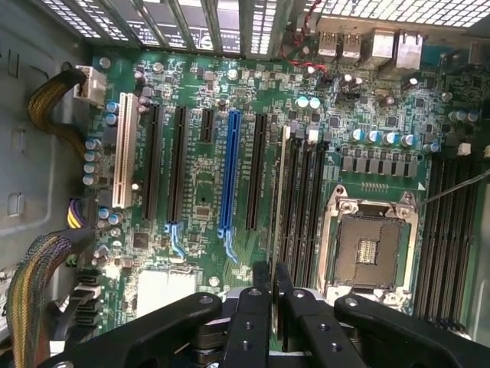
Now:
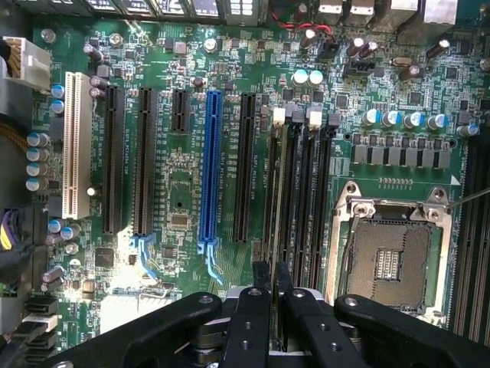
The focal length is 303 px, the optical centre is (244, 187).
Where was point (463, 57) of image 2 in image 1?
[429, 90]
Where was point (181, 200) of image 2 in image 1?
[205, 196]
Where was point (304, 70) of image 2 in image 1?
[305, 96]
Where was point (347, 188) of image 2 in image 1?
[337, 190]
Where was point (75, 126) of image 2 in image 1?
[125, 135]
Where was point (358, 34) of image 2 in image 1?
[348, 70]
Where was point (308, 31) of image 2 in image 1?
[309, 68]
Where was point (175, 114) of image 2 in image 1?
[204, 128]
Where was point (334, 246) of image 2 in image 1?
[325, 236]
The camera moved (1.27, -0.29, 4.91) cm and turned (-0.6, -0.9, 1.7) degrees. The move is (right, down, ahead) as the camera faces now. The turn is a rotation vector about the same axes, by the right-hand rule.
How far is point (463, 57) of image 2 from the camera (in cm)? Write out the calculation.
In image 1: (429, 90)
Lens distortion: small
With the camera's turn undone = (429, 90) rotated by (0.6, 0.9, -1.7) degrees = (433, 80)
Parallax in x = 433 - 463 = -30 px
Pixels from centre = 433 - 244 = 189 px
Depth = (focal length · move right - pixels from centre · move ahead) / parallax = (303 · 1.27 - 189 · 4.91) / (-30) = (384.81 - 927.99) / (-30) = -543.18 / (-30) = 18.1 cm
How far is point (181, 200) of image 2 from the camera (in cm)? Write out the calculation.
In image 1: (205, 196)
Lens distortion: small
With the camera's turn undone = (205, 196) rotated by (0.6, 0.9, -1.7) degrees = (210, 194)
Parallax in x = 210 - 181 = 29 px
Pixels from centre = 210 - 244 = -34 px
Depth = (focal length · move right - pixels from centre · move ahead) / parallax = (303 · 1.27 - (-34) · 4.91) / 29 = (384.81 - (-166.94)) / 29 = 551.75 / 29 = 19.0 cm
